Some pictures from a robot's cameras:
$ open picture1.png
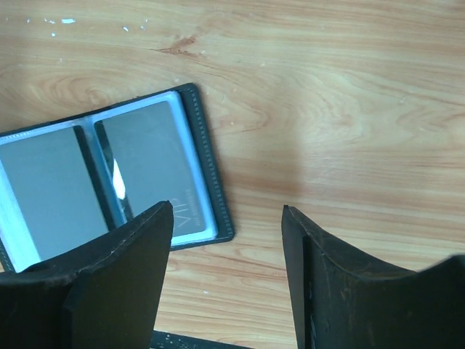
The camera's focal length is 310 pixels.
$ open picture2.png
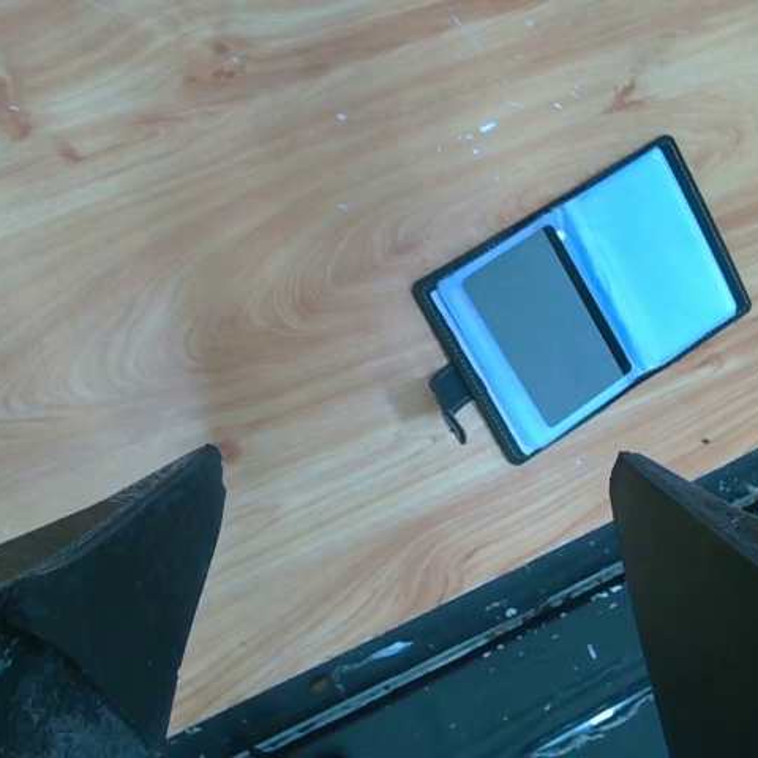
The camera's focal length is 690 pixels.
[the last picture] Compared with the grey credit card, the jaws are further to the left in the image.
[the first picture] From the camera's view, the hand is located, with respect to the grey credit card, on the right.
